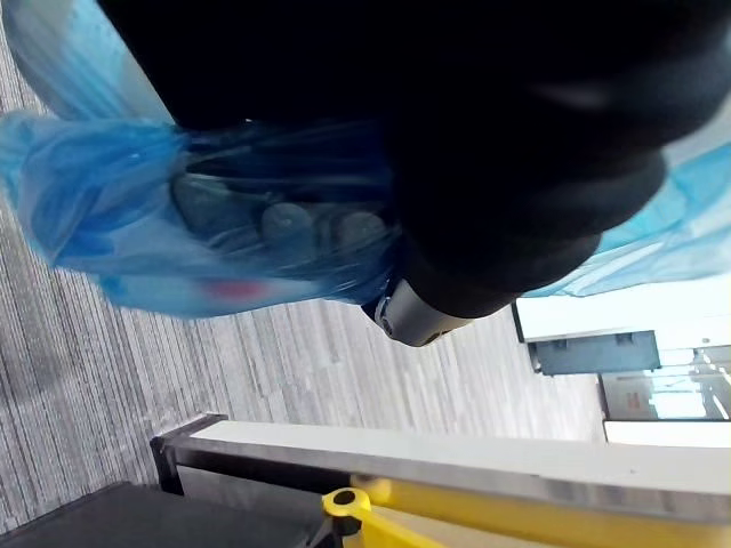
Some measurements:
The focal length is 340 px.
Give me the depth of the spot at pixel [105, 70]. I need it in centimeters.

About 11.6 centimeters.

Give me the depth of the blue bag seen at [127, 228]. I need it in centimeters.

About 11.6 centimeters.

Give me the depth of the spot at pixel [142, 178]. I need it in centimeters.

About 10.4 centimeters.

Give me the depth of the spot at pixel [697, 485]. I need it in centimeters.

About 19.5 centimeters.

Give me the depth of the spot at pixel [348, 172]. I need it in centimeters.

About 9.4 centimeters.

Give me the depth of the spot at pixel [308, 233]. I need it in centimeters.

About 10.6 centimeters.

